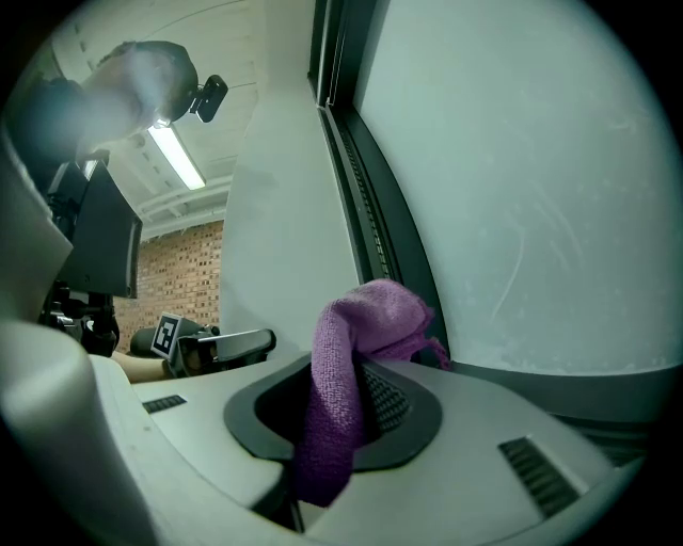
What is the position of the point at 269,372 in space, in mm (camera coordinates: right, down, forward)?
(-36, 50, 68)

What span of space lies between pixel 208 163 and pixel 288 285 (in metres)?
2.68

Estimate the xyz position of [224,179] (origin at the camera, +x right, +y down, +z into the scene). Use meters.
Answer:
(-1.708, -1.338, 1.842)

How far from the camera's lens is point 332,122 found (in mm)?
342

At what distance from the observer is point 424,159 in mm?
206

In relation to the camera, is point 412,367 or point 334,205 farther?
point 334,205

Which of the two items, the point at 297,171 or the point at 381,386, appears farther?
the point at 297,171

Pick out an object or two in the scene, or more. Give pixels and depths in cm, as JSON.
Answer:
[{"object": "cloth", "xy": [351, 373], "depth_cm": 8.1}]

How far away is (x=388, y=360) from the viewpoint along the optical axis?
84mm

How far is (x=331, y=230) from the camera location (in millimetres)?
352

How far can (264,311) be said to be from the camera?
294 millimetres

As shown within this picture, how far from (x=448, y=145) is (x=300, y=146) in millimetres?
435

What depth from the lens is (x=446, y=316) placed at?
21.7 centimetres

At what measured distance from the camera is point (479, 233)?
148 millimetres

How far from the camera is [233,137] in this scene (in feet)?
4.80

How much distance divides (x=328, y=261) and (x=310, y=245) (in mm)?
53

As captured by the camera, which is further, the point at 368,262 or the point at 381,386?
the point at 368,262

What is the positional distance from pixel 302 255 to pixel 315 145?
37.0 cm
